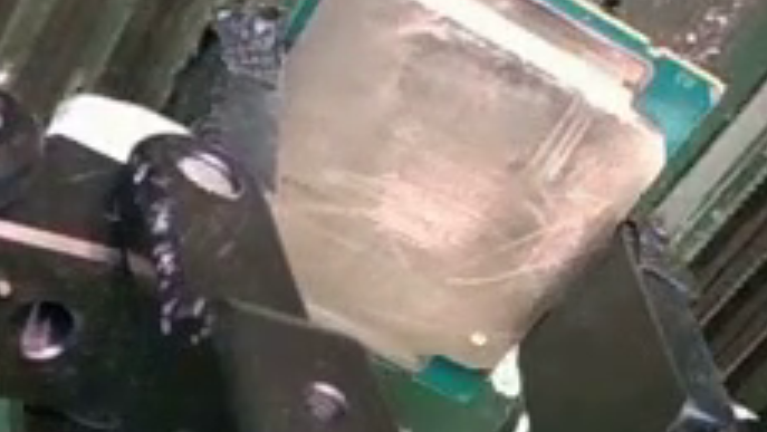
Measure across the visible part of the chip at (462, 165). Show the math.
True size ≈ 4.0 cm
Edge pixels: (283, 59), (591, 242)
Size in pixels = √((591 - 283)² + (242 - 59)²) = 358 px
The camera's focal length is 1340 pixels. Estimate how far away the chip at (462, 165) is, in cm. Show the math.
Depth = focal length × true size / size in pixels = 1340 × 4.0 / 358 = 15.0 cm
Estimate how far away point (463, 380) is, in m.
0.163
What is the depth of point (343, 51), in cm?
13.7
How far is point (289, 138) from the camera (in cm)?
14.4
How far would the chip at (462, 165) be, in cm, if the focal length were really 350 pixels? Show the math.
Depth = focal length × true size / size in pixels = 350 × 4.0 / 358 = 3.9 cm
